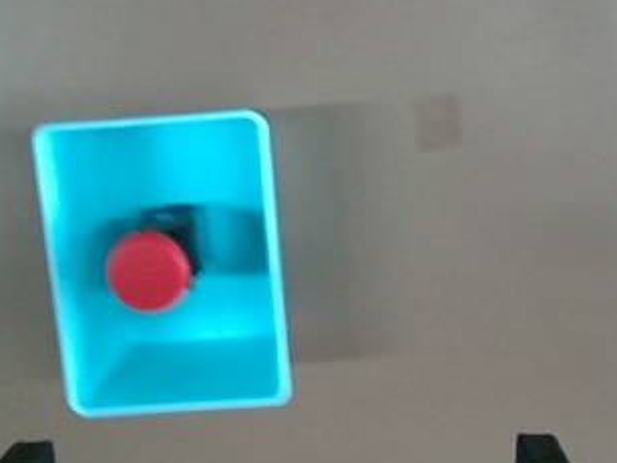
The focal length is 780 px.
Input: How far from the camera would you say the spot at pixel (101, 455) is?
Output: 48.0 cm.
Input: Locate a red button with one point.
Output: (149, 268)
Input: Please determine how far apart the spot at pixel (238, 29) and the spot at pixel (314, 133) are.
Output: 7.0 cm.
